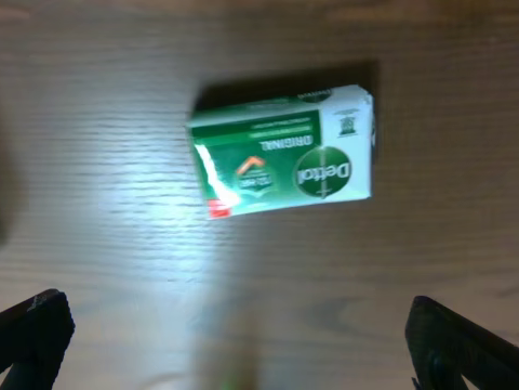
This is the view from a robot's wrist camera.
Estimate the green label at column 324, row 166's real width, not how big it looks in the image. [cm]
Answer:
2.8 cm
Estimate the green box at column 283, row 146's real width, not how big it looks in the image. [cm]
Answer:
5.5 cm
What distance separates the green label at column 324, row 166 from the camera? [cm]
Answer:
17.3 cm
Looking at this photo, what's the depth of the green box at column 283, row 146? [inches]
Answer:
6.6 in
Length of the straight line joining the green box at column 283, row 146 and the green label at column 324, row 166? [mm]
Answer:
23 mm
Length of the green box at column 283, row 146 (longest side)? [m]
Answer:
0.086 m
